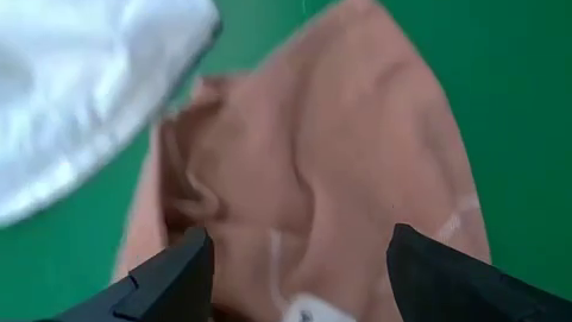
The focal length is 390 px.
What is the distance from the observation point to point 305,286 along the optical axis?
0.591 feet

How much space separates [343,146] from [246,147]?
5.9cm

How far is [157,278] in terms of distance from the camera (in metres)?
0.070

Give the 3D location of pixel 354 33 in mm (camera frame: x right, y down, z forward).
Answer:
(42, -78, 243)

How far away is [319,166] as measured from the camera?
0.692 ft

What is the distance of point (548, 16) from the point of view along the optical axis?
0.253 metres

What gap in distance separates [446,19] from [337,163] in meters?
0.121

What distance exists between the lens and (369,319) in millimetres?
182

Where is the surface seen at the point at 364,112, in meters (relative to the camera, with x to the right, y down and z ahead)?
(0.046, -0.029, 0.234)

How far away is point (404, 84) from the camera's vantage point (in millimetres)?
238

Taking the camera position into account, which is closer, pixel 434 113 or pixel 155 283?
pixel 155 283

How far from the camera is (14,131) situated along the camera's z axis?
0.701 feet

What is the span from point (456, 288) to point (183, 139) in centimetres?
15.1

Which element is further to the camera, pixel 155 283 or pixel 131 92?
pixel 131 92

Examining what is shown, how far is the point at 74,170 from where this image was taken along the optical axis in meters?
0.216

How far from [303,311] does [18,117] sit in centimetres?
19.3
